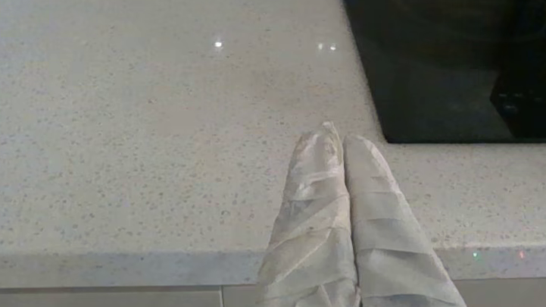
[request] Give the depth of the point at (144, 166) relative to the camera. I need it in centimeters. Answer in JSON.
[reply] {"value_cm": 35.8}
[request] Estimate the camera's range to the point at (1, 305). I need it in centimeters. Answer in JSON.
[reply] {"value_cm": 32.8}
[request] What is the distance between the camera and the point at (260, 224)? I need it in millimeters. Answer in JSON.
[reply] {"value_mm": 319}
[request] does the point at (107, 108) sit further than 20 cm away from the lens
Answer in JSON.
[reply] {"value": true}
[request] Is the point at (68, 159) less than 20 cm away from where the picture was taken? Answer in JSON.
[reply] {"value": false}
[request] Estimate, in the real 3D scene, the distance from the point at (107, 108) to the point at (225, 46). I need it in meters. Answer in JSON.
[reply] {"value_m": 0.138}
